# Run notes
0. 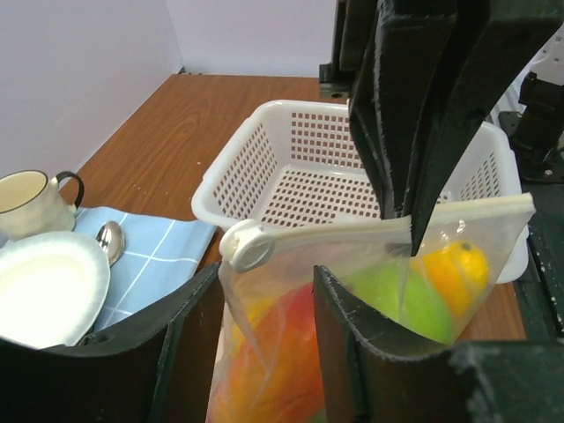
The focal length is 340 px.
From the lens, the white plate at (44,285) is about 43 cm away.
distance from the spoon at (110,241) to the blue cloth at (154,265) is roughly 7 cm
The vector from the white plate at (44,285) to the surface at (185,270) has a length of 18 cm.
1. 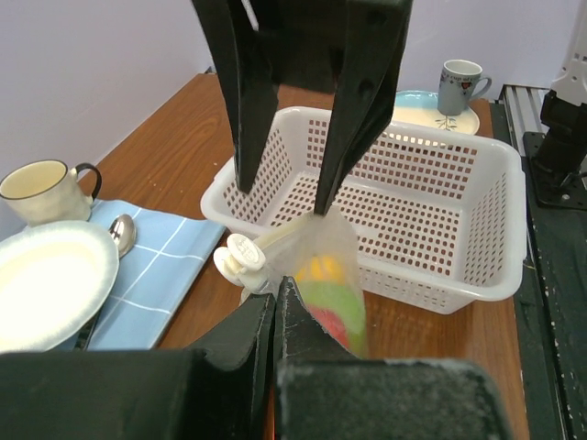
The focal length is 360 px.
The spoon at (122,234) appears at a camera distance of 50 cm.
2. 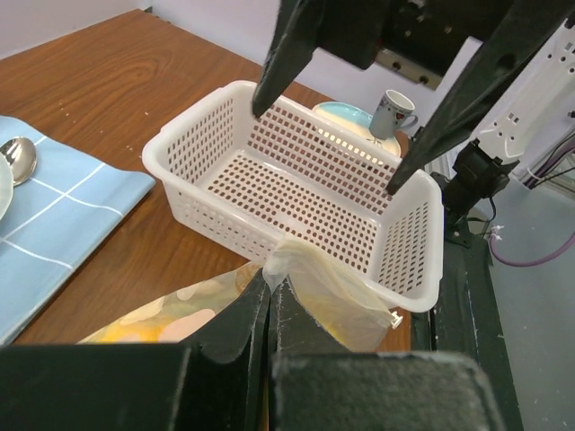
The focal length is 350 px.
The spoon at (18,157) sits 39 cm from the camera.
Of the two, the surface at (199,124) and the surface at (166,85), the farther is the surface at (166,85).
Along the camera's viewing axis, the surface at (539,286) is 61 cm out.
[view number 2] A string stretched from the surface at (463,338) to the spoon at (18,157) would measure 60 cm.
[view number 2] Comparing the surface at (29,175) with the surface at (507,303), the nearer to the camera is the surface at (29,175).
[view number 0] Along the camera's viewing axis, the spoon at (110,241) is 47 cm out.
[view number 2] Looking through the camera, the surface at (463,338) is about 48 cm away.
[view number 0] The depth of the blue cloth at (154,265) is 46 cm.
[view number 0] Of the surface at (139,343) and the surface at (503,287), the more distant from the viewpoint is the surface at (503,287).
